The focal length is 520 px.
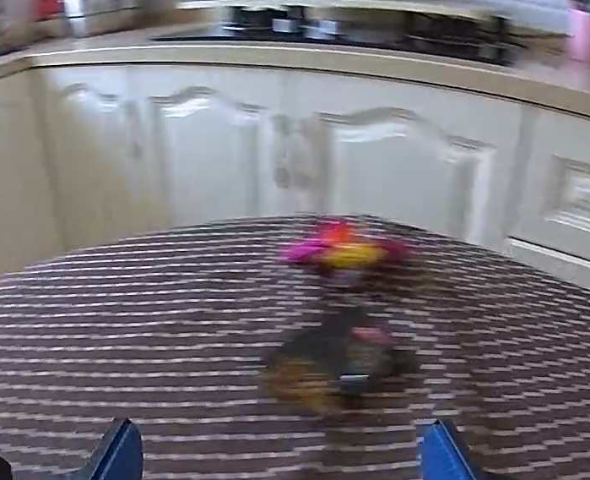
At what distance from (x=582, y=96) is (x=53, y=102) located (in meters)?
1.23

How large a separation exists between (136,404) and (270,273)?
0.14 metres

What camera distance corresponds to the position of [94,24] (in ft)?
4.87

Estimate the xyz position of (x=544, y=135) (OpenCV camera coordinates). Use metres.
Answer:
(0.366, -0.160, 0.697)

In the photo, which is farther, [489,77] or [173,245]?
[489,77]

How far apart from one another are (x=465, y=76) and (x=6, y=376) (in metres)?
0.70

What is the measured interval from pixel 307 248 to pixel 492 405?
0.17 metres

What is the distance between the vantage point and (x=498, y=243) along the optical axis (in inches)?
31.80

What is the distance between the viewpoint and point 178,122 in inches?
41.99

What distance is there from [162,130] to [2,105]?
0.51m

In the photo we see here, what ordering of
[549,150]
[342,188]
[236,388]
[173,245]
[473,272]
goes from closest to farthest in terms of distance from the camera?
[236,388], [473,272], [173,245], [549,150], [342,188]

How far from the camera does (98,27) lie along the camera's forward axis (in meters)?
1.49

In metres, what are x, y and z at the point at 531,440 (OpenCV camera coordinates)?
(0.120, 0.098, 0.230)

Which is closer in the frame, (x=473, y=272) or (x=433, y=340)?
(x=433, y=340)

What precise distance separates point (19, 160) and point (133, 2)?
641mm

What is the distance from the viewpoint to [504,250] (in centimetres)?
80.5

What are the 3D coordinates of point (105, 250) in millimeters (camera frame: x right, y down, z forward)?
(-156, 7, 412)

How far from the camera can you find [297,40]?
917 millimetres

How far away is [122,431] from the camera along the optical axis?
0.10 meters

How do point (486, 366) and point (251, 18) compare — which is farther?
point (251, 18)

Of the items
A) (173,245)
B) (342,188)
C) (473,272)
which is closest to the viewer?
(473,272)

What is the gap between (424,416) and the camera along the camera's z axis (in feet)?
0.81

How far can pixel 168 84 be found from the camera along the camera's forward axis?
3.401ft
